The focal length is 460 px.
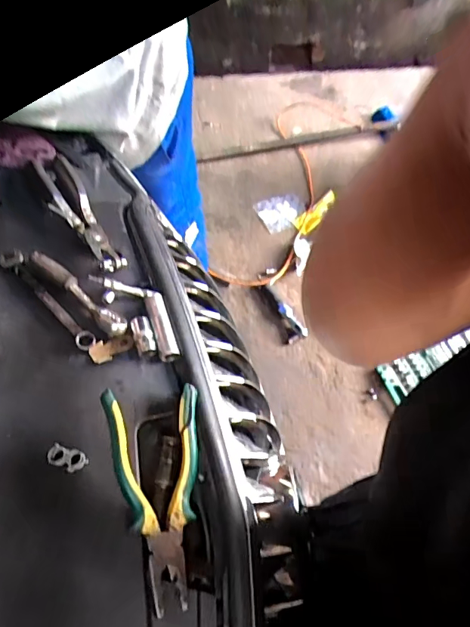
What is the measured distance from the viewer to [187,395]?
45.7cm

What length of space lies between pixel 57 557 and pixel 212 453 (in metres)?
0.166

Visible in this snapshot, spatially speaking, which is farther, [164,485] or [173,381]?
[173,381]

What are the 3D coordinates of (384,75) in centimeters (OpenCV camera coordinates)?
(64.6, -102.6, 198.5)

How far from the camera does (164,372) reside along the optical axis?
0.491 metres

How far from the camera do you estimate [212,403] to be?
486 millimetres

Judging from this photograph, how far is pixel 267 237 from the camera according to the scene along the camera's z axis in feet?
5.560

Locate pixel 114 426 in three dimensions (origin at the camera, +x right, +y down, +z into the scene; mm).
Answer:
(-110, 103, 422)

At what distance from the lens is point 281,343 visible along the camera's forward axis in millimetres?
1462

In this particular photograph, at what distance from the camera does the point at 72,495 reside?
44.5 centimetres

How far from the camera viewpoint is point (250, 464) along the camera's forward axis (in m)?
0.489

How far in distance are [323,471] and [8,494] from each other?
103.8 cm

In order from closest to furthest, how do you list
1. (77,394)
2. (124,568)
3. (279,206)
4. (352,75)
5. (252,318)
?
(124,568)
(77,394)
(252,318)
(279,206)
(352,75)

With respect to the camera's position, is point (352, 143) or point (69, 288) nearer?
point (69, 288)

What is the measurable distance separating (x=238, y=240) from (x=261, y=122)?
627 mm

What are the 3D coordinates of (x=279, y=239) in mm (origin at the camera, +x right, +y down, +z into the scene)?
(167, -276, 1709)

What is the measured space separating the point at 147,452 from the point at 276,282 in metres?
1.165

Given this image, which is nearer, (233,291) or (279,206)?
(233,291)

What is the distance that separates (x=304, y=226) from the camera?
1691 mm

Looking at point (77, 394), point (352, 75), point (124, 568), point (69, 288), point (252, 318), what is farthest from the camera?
point (352, 75)

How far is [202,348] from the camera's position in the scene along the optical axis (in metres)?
0.531

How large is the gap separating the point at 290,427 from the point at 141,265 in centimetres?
94.1

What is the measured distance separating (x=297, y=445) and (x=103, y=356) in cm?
98.6
